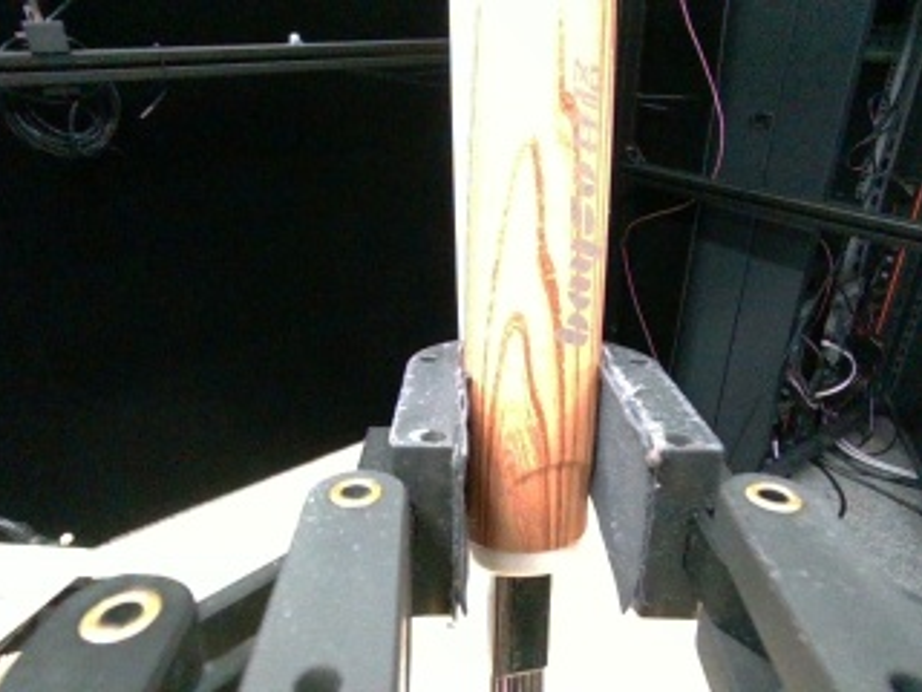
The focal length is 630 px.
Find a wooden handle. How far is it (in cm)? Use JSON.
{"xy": [531, 47], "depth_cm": 8.3}
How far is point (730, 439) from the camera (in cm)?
153.4
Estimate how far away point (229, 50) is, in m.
0.908
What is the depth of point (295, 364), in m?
1.231
